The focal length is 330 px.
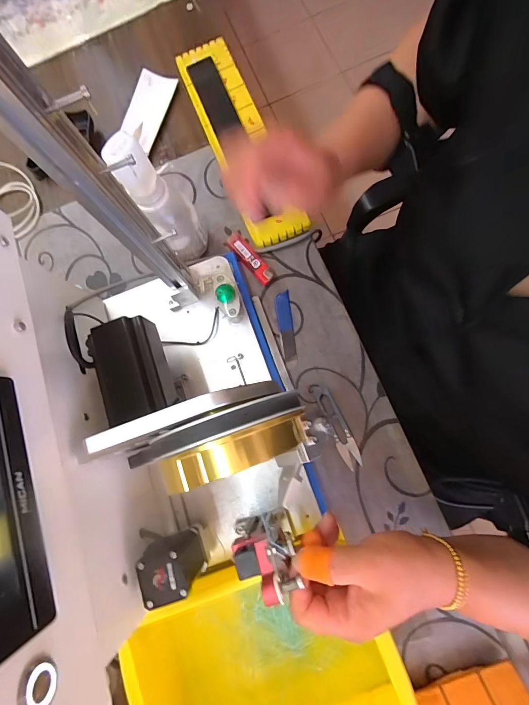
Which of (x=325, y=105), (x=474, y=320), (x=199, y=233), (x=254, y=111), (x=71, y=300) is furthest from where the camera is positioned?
(x=325, y=105)

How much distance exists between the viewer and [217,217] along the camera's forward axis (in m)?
0.465

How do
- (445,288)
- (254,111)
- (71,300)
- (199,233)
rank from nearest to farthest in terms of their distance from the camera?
(445,288) → (71,300) → (199,233) → (254,111)

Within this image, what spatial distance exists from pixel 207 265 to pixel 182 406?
0.883 ft

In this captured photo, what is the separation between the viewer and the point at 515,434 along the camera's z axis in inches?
9.37

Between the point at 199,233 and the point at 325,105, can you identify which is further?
the point at 325,105

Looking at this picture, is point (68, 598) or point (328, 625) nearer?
point (68, 598)

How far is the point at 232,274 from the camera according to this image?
0.421m

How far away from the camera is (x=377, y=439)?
395mm

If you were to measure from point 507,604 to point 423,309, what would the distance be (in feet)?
0.772

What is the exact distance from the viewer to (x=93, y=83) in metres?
0.589

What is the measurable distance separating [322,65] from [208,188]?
1.223m

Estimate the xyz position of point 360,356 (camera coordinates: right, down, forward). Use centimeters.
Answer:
(12.0, 0.5, 40.9)

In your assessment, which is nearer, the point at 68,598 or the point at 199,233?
the point at 68,598

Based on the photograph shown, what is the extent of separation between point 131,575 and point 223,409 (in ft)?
0.685

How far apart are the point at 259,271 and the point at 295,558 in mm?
324

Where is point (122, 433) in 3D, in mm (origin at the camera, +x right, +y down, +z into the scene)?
(-91, 52, 210)

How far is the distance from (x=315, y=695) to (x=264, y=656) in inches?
2.64

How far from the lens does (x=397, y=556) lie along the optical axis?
23.3 cm

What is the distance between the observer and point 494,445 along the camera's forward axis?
0.259 m

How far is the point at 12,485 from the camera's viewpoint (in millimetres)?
179

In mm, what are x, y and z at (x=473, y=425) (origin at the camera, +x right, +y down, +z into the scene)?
(175, 61, 273)

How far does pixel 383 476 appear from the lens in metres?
0.389
